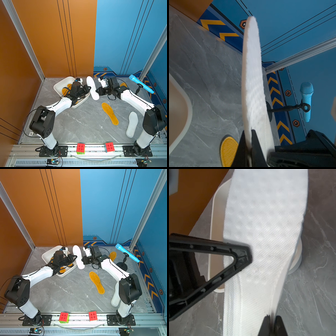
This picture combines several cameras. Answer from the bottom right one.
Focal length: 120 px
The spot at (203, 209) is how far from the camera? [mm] 640 mm
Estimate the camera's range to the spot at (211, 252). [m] 0.12 m
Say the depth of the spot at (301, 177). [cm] 9 cm
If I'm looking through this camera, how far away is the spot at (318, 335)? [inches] 9 in
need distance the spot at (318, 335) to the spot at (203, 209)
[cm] 66 cm
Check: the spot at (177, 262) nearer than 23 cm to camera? Yes
